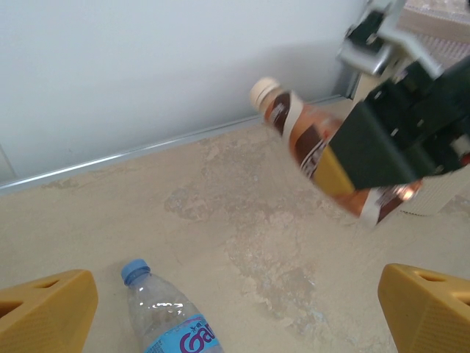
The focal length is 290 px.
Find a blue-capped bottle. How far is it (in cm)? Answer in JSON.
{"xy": [169, 325], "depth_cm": 28.5}
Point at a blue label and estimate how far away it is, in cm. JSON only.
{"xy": [193, 336], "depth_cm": 27.5}
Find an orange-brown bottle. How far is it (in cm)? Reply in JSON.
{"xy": [305, 126], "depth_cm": 23.2}
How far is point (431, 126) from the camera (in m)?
0.162
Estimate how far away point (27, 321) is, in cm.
6.6
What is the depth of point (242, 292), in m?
0.367
